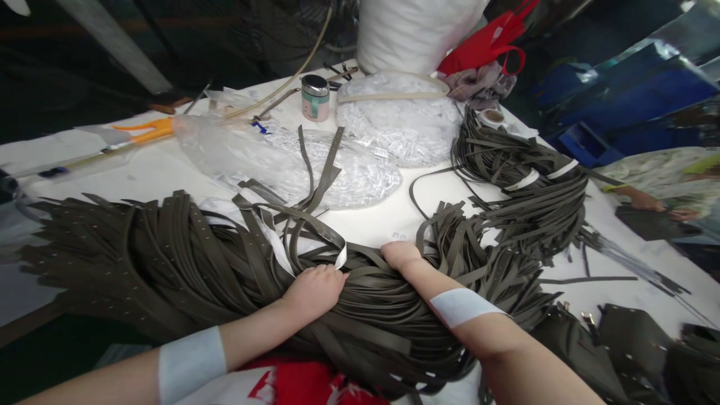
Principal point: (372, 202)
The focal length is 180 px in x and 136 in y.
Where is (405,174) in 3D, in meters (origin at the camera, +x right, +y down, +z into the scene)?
(0.123, -0.136, 0.655)

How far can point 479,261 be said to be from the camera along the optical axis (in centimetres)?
48.1

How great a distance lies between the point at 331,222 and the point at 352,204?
96 millimetres

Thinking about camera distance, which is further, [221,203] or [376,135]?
[376,135]

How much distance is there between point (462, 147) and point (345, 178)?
0.534 meters

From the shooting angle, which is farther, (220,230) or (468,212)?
(468,212)

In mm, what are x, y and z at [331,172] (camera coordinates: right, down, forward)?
(-117, -110, 497)

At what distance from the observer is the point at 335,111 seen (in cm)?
63.9

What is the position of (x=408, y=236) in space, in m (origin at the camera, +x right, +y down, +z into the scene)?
(0.119, 0.152, 0.587)

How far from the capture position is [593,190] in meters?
1.021

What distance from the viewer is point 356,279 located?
35.6 centimetres

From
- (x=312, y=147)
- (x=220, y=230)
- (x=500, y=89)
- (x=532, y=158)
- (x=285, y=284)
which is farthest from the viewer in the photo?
(x=500, y=89)

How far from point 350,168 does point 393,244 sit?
30.5cm

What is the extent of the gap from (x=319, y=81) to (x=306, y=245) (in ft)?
2.015

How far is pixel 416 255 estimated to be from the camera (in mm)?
419

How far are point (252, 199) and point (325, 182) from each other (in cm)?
19.1

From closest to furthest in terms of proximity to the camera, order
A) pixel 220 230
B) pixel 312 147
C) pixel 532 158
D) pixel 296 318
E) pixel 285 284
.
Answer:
pixel 296 318 < pixel 285 284 < pixel 220 230 < pixel 312 147 < pixel 532 158

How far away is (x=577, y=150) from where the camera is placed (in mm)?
1710

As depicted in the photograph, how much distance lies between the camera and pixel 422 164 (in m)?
0.678

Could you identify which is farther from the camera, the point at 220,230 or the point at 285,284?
the point at 220,230

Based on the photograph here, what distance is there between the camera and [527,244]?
27.97 inches

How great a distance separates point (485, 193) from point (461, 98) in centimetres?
49.4

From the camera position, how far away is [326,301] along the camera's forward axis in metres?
0.291
